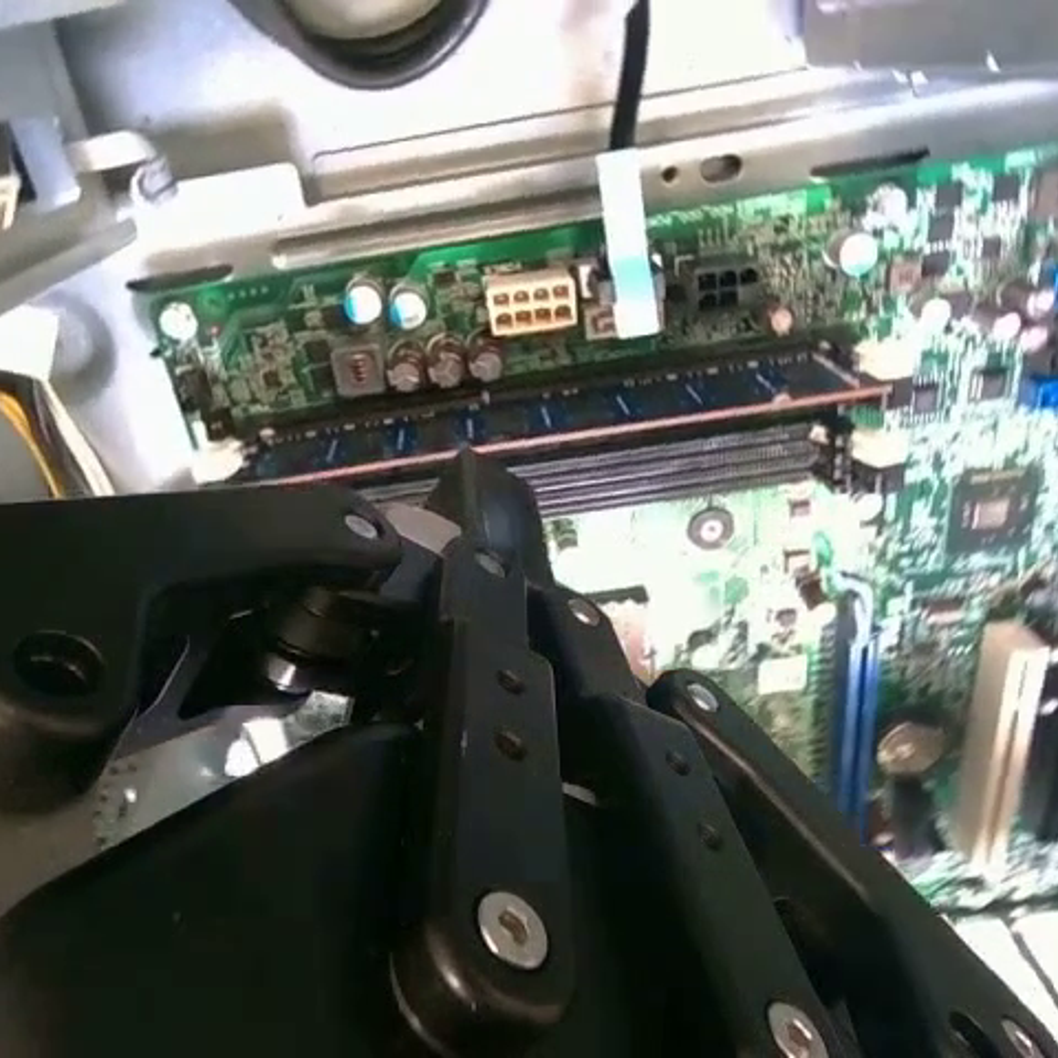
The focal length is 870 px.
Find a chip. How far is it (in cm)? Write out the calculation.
Pixel: (995, 501)
Opposite edges: (953, 510), (1034, 510)
Apparent size = 1034 − 953 = 81 px
Actual size ≈ 2.1 cm
Depth = focal length × actual size ÷ apparent size = 870 × 2.1 ÷ 81 = 22.6 cm
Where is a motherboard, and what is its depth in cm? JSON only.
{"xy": [854, 494], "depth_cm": 21.9}
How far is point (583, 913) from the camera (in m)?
0.075
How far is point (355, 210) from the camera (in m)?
0.195
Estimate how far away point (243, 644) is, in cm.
10.5
